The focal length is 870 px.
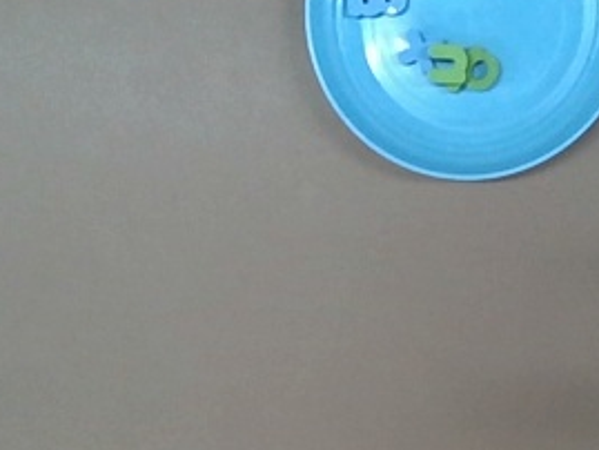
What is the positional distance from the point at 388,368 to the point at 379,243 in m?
0.09

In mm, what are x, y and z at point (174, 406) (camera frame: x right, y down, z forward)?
(-87, 128, 604)

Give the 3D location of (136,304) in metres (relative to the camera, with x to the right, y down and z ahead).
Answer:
(-0.110, 0.055, 0.602)

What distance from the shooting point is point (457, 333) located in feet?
1.86

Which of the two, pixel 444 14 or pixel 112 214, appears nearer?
pixel 444 14

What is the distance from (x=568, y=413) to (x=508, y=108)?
0.677ft

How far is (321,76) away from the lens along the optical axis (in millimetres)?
543

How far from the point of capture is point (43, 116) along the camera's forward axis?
1.973 ft

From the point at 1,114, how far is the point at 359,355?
287 millimetres

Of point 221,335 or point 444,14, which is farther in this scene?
point 221,335

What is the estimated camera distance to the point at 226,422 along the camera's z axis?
59.9 cm

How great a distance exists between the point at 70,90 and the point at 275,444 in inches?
10.76

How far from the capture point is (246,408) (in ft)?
1.96

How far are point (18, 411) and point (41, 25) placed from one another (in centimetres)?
26.4

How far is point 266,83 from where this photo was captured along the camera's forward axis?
1.887 ft

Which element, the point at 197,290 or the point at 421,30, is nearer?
the point at 421,30

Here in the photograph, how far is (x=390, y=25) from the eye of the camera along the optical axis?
1.817 feet

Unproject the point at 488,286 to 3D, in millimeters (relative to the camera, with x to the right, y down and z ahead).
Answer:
(125, 41, 562)

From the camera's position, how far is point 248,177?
582mm

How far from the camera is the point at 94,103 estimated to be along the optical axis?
1.951 feet

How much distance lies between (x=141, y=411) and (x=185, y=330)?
6.8 cm
